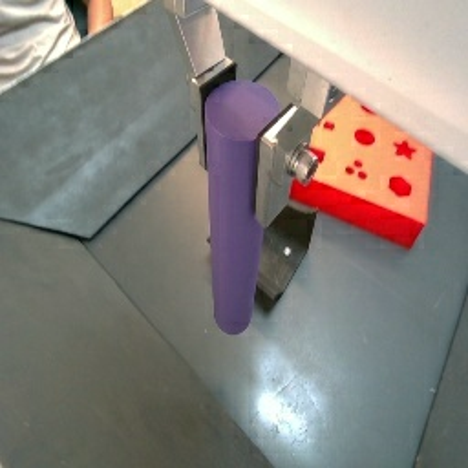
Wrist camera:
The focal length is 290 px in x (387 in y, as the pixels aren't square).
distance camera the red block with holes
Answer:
455 millimeters
